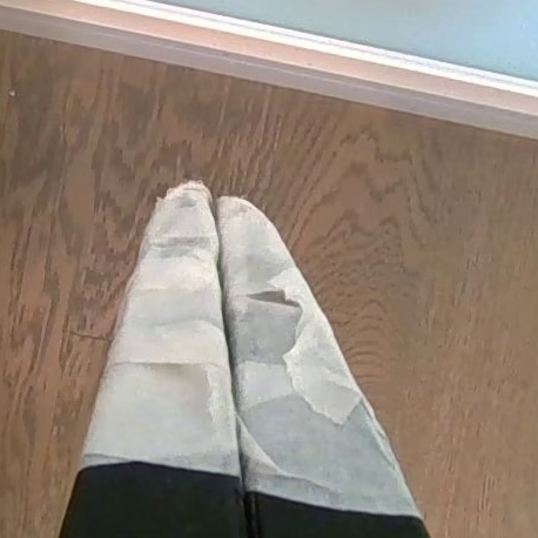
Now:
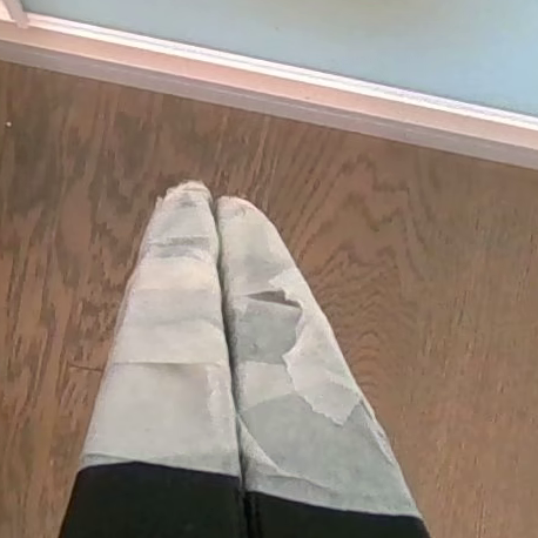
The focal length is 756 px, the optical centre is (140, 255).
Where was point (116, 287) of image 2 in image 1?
[120, 256]
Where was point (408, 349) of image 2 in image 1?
[411, 318]
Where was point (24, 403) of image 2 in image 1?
[27, 372]
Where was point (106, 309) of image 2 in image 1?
[109, 278]
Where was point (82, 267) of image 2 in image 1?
[86, 235]
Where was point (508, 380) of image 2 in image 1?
[510, 349]
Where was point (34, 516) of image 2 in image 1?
[38, 484]
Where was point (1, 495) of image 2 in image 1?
[5, 463]
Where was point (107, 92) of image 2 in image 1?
[110, 61]
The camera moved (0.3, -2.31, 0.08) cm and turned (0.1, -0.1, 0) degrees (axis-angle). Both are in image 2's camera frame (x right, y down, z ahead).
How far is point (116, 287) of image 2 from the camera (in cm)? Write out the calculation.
Same point in image 1: (120, 256)
Lens distortion: small
Without the rotation = (120, 256) rotated by (-0.1, 0.1, 0) degrees = (121, 257)
Disparity in y = 257 − 287 = -30 px
Pixels from centre = 257 − 255 = 2 px
Depth = (focal length × move down − pixels from centre × move ahead) / disparity = (756 × (-2.31) − 2 × 0.08) / (-30) = (-1746.36 − 0.16) / (-30) = -1746.52 / (-30) = 58.2 cm
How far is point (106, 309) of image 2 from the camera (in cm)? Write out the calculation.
Same point in image 1: (109, 278)
Lens distortion: small
Without the rotation = (109, 278) rotated by (-0.1, 0.1, 0) degrees = (110, 279)
Disparity in y = 279 − 309 = -30 px
Pixels from centre = 279 − 255 = 24 px
Depth = (focal length × move down − pixels from centre × move ahead) / disparity = (756 × (-2.31) − 24 × 0.08) / (-30) = (-1746.36 − 1.92) / (-30) = -1748.28 / (-30) = 58.3 cm
